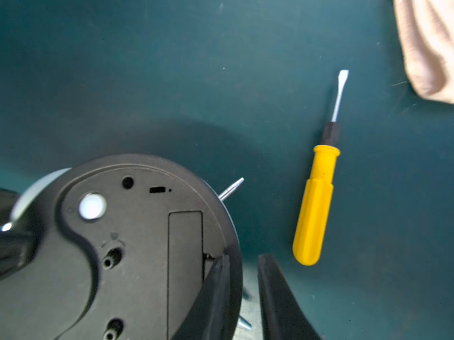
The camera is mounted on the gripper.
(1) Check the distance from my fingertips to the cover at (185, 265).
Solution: 3 centimetres
